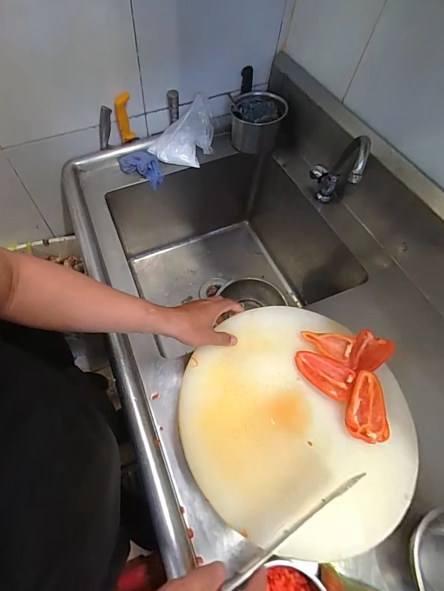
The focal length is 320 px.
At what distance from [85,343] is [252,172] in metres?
0.838

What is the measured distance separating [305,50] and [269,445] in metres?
1.170

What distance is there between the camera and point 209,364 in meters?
0.565

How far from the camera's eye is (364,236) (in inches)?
33.90

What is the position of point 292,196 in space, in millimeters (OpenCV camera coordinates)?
(204, -301, 970)

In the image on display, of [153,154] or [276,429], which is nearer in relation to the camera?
[276,429]

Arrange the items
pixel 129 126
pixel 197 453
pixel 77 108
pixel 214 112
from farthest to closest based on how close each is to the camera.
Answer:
pixel 214 112 → pixel 129 126 → pixel 77 108 → pixel 197 453

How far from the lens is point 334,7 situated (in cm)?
85.6

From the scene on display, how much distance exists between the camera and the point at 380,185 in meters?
0.816

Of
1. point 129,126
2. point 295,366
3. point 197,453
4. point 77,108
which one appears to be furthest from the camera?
point 129,126

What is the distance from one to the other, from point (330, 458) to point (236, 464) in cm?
14.0

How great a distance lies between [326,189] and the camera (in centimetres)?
82.1

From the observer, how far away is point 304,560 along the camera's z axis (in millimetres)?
463

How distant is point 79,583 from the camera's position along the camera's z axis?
290mm

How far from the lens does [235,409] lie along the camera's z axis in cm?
55.4

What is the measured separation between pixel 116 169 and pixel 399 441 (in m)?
0.852

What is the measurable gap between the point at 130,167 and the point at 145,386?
1.869 ft

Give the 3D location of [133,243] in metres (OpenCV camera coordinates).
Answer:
(-0.305, -0.179, 1.034)

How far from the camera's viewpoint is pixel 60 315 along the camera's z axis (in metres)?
0.412

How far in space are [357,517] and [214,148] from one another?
0.861 meters

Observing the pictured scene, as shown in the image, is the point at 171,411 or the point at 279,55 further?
the point at 279,55

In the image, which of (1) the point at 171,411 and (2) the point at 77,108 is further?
(2) the point at 77,108

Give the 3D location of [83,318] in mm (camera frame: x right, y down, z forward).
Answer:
(-199, 32, 432)
